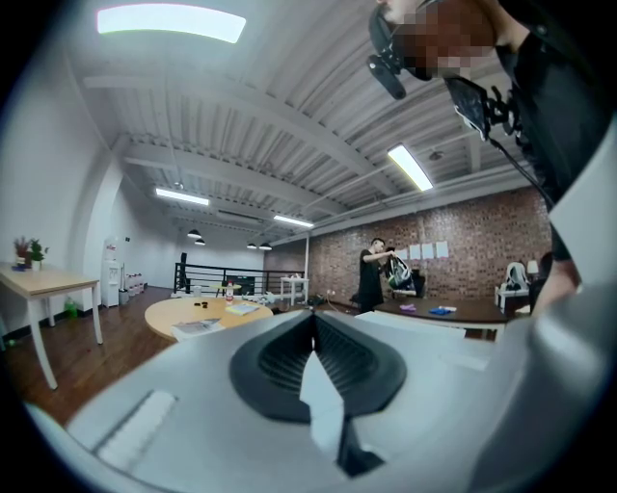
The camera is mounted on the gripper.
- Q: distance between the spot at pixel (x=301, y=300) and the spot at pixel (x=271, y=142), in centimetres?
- 421 centimetres
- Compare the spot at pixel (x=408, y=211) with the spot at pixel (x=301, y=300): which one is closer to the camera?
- the spot at pixel (x=408, y=211)
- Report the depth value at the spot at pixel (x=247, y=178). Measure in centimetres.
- 251 centimetres
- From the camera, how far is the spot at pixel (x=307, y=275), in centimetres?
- 530 centimetres
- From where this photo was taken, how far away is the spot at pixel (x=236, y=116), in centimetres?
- 143 centimetres
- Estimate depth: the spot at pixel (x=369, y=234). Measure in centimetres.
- 358 centimetres
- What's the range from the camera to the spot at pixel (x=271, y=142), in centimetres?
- 194 centimetres
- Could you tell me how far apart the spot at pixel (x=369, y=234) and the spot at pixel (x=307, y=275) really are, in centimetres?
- 279 centimetres
